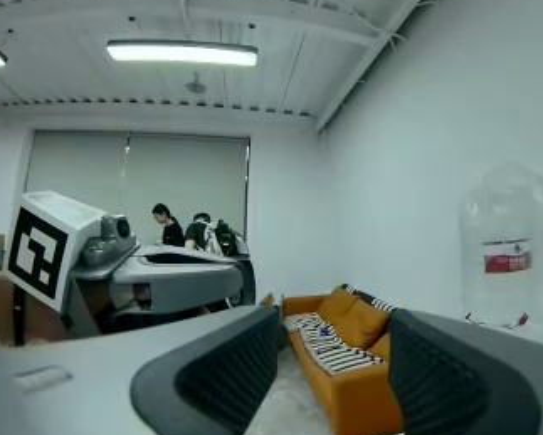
Input: How far is it from the surface at x=234, y=195 over to the bottle at x=510, y=247?
Output: 3.18 metres.
Input: In this image, which is closer: the surface at x=234, y=195 or the bottle at x=510, y=247?
Output: The bottle at x=510, y=247.
Input: How much distance separates the camera from the surface at x=399, y=143?
Output: 1.60 metres.
Input: How far from the surface at x=521, y=36 is the surface at x=284, y=27?
Output: 1.50 metres.
